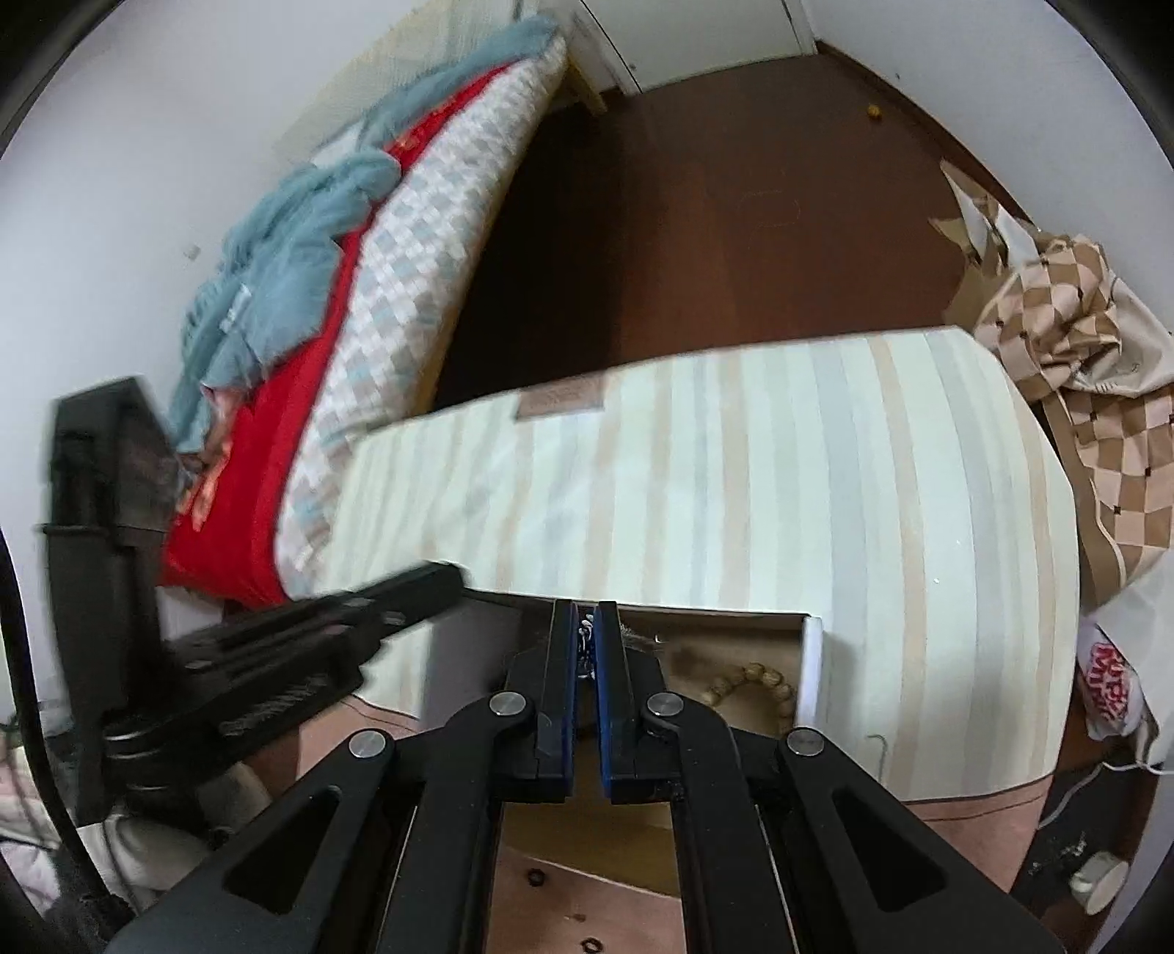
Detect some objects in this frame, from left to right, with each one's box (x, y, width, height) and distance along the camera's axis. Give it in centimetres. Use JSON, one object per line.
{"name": "red blanket", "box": [161, 67, 345, 541], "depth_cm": 48.7}
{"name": "checkered mattress", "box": [274, 37, 292, 560], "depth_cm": 55.1}
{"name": "open cardboard box", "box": [475, 593, 351, 303], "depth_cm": 16.8}
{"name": "beaded bracelet", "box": [701, 663, 94, 74], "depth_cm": 18.5}

